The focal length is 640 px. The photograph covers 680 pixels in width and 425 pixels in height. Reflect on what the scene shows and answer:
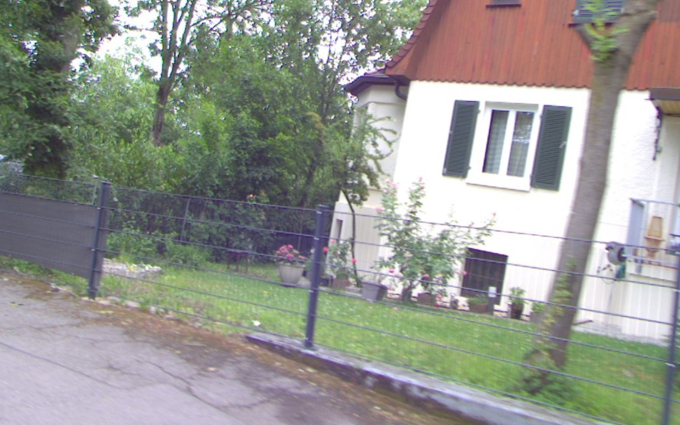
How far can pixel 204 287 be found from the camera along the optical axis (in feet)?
29.6

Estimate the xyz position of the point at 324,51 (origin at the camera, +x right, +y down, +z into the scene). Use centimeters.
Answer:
(-47, -463, 1896)

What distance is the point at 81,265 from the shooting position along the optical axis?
21.0 ft

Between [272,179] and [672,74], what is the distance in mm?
9955

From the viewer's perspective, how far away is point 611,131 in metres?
4.41

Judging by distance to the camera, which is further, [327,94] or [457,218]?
[327,94]

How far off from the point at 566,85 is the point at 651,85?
4.52ft

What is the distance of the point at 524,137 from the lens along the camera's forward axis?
12.6m

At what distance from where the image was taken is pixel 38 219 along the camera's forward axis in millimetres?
6679

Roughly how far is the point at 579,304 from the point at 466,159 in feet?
27.3

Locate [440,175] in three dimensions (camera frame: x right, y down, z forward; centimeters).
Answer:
(199, -72, 1292)

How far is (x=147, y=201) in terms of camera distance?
52.4 ft

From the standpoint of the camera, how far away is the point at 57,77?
308 inches

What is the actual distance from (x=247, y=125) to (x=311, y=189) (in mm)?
3051

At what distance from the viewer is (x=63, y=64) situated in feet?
27.5

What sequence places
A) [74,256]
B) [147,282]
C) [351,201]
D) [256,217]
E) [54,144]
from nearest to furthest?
[74,256] < [54,144] < [147,282] < [351,201] < [256,217]

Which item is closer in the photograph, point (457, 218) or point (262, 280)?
point (457, 218)

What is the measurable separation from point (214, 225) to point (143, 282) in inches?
286

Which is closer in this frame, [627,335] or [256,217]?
[627,335]

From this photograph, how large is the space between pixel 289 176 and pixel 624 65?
16.0 m

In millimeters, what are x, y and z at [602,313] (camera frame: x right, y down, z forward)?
(4415, 1628, 11039)

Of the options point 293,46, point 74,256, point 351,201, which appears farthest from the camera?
point 293,46

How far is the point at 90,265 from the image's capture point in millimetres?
6266
